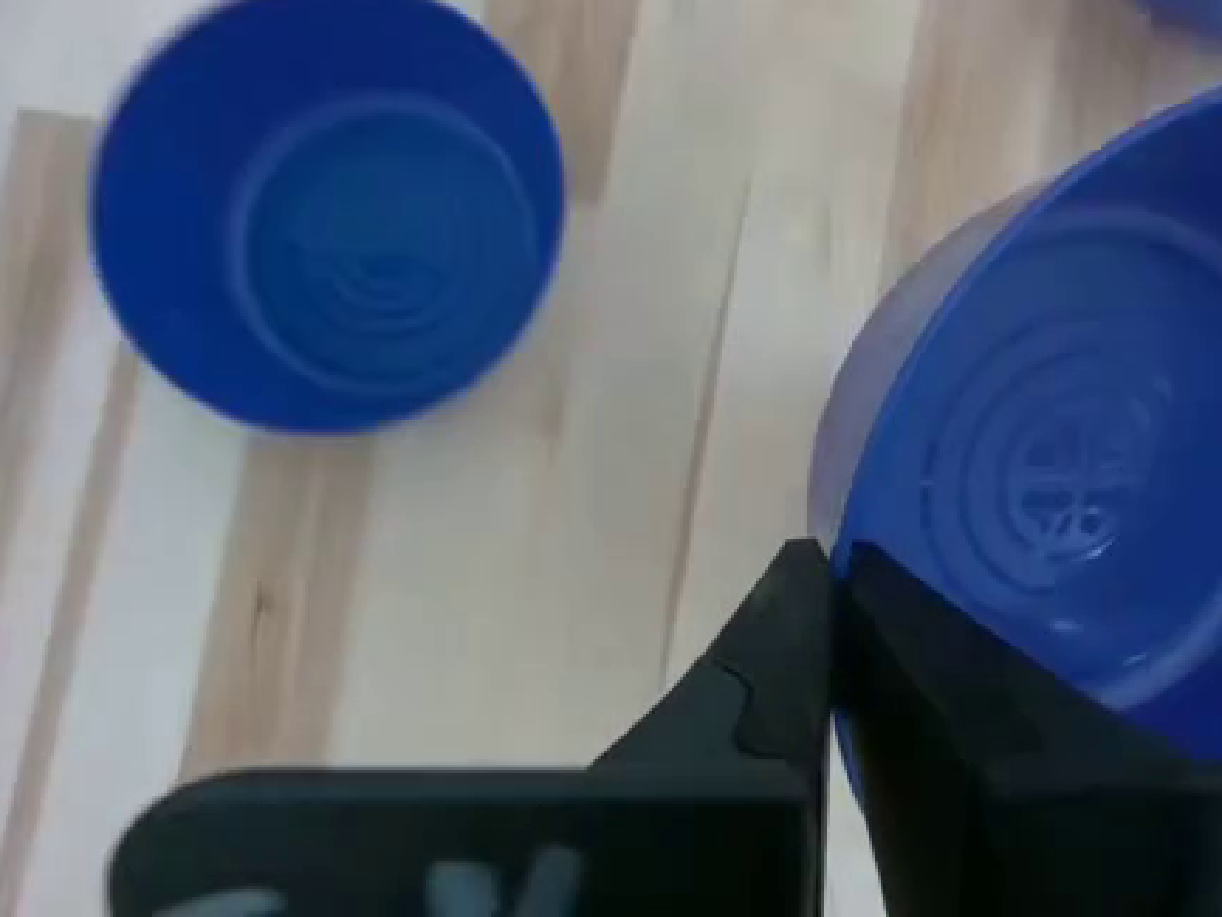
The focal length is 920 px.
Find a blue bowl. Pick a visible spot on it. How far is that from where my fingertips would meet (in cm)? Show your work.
Where the fingertips would meet: pixel (830, 571), depth ≈ 10.9 cm
Blue bowl: pixel (328, 179), depth ≈ 26.9 cm
Ahead = object depth - fingertip depth = 26.9 - 10.9 = 16.0 cm
Right of the fingertips ≈ -13.2 cm
Down from the fingertips ≈ -8.8 cm
Distance = √(ahead² + right² + down²) = √(16.0² + (-13.2)² + (-8.8)²) = 22.5 cm
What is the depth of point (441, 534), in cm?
26.2
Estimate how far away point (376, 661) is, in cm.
25.7
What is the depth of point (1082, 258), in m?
0.14
